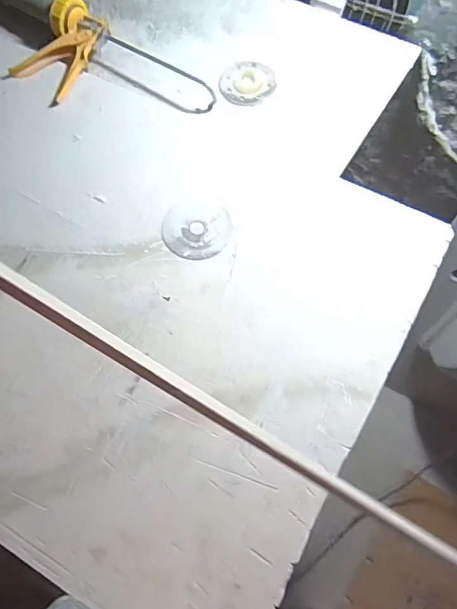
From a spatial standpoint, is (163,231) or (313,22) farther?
(313,22)

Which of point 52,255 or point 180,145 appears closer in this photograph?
point 52,255

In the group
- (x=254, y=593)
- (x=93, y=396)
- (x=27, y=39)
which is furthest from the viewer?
(x=27, y=39)

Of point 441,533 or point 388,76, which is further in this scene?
point 441,533

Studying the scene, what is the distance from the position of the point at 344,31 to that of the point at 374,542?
123.7 centimetres

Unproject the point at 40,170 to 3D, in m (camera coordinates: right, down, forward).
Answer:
(-0.277, -0.197, 0.662)

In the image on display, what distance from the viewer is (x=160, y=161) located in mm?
691

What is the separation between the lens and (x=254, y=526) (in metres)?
0.514

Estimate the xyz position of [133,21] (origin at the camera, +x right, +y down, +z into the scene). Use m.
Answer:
(-0.165, -0.483, 0.799)

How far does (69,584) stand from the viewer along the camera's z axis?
46.9 centimetres

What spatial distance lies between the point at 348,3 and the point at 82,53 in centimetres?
44.8

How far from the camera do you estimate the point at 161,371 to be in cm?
29.0

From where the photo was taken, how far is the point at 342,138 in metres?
0.720

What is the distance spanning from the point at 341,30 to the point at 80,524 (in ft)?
2.787

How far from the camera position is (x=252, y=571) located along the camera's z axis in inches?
19.51

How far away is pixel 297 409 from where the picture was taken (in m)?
0.564

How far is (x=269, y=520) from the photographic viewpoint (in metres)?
0.516

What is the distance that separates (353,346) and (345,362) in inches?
0.95

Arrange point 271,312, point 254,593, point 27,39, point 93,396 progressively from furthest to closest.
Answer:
point 27,39 > point 271,312 > point 93,396 > point 254,593

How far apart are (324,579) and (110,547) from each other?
98.0 cm

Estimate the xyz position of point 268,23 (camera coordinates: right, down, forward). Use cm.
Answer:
(6.3, -47.0, 80.7)

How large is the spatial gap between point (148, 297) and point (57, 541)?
30.8 cm

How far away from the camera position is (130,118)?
71.5cm
